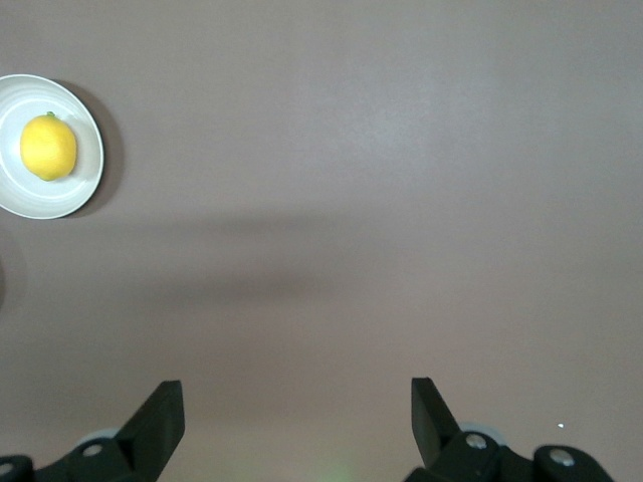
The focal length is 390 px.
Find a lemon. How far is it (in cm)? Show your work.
Location: (49, 148)
Endpoints: (40, 117), (56, 178)
Apparent size = sqrt((56 - 40)^2 + (178 - 117)^2) = 63 px
Actual size: about 8.1 cm
Depth = focal length * actual size / apparent size = 390 * 8.1 / 63 = 50.1 cm
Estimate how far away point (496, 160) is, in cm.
55.7
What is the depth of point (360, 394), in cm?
63.2
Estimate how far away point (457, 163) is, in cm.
55.9
